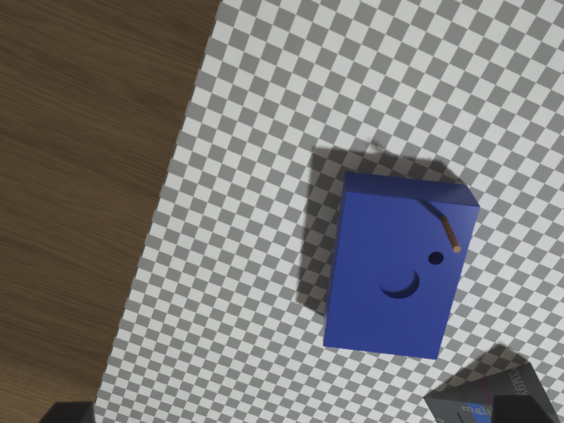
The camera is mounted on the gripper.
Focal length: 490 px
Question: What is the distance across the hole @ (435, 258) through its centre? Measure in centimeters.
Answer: 1.1

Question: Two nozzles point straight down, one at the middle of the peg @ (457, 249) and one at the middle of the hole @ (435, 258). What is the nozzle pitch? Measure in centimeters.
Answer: 3.2

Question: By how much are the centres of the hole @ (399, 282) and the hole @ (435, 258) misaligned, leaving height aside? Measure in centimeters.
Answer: 3.3

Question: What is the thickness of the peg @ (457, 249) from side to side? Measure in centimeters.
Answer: 0.5

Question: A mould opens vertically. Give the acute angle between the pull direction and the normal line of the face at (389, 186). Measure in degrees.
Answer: 90

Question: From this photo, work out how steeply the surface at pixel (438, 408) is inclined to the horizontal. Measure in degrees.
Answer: 29

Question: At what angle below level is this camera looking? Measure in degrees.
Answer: 64

